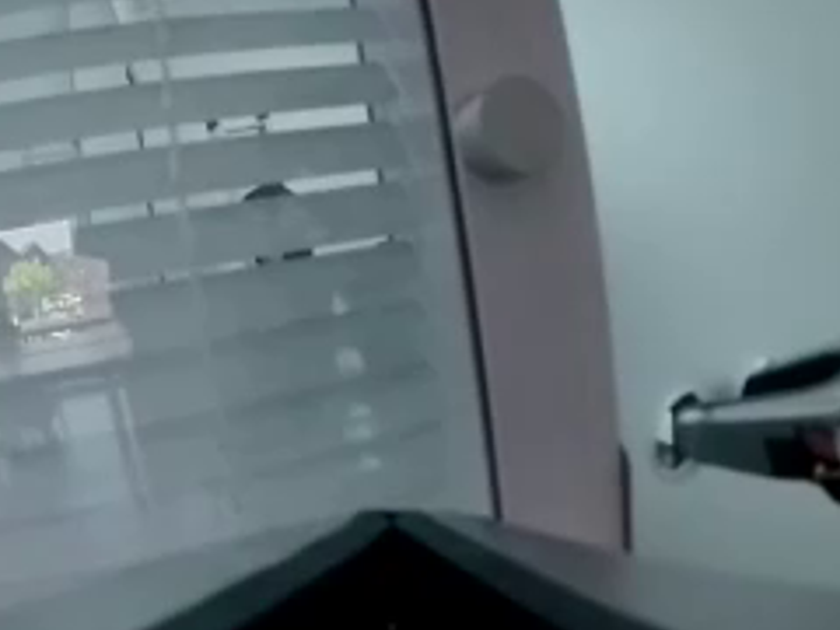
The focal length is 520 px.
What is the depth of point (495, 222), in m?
0.16
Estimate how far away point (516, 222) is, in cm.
16.6
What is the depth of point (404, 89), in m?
0.16
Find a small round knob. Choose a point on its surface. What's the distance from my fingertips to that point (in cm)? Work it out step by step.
Where the fingertips would meet: pixel (395, 493), depth ≈ 11.0 cm
Small round knob: pixel (509, 134), depth ≈ 15.6 cm
Ahead = object depth - fingertip depth = 15.6 - 11.0 = 4.6 cm
Right of the fingertips ≈ 3.8 cm
Down from the fingertips ≈ -8.9 cm
Straight-line distance = sqrt(ahead^2 + right^2 + down^2) = sqrt(4.6^2 + 3.8^2 + (-8.9)^2) = 10.7 cm
